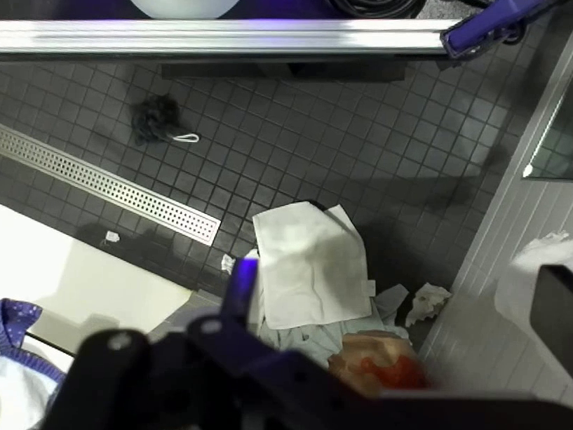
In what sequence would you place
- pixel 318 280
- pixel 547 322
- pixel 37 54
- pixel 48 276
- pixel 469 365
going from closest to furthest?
1. pixel 547 322
2. pixel 37 54
3. pixel 469 365
4. pixel 318 280
5. pixel 48 276

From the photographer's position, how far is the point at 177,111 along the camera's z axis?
1355 millimetres

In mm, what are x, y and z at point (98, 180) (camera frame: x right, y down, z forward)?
(-503, -92, 1404)

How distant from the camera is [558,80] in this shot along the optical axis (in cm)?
120.3

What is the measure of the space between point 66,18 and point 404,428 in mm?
561

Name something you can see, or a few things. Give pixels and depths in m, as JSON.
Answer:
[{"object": "white cloth", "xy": [313, 265], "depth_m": 1.291}, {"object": "metal rail", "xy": [172, 36], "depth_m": 0.510}]

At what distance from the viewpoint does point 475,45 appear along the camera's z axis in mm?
430

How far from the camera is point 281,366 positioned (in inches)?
3.67

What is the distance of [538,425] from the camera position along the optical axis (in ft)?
0.284

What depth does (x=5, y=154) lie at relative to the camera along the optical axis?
1435 mm

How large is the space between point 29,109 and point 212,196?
1.800 ft

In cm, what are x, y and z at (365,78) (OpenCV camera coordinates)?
(19.8, -34.3, 129.4)

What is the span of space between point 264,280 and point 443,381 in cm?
49.2

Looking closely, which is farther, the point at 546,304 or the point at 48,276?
the point at 48,276

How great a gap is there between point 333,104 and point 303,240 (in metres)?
0.355

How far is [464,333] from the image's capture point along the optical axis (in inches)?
42.33

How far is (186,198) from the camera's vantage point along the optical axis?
1.371 metres
